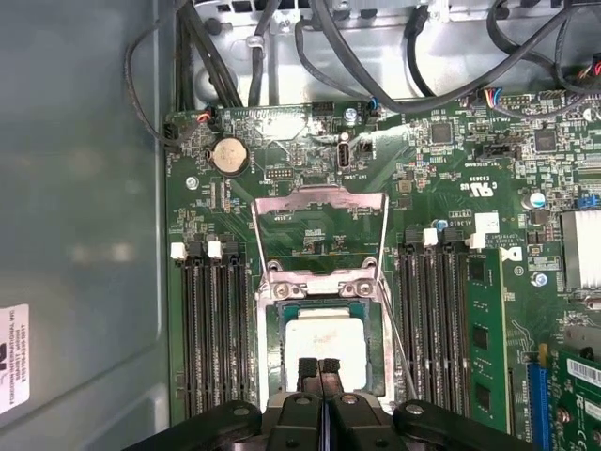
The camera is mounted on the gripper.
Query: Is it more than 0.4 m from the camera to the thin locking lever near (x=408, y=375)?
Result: Nope.
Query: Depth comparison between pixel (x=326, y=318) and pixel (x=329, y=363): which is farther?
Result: Pixel (x=326, y=318), I'd say.
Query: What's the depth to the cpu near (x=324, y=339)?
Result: It's about 0.202 m away.
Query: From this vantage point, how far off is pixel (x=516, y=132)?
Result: Roughly 0.211 m from the viewpoint.
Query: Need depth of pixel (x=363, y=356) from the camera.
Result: About 0.200 m from the camera.
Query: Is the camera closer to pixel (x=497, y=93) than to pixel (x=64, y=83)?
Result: Nope.
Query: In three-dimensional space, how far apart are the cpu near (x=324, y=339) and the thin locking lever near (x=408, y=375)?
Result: 0.051 m
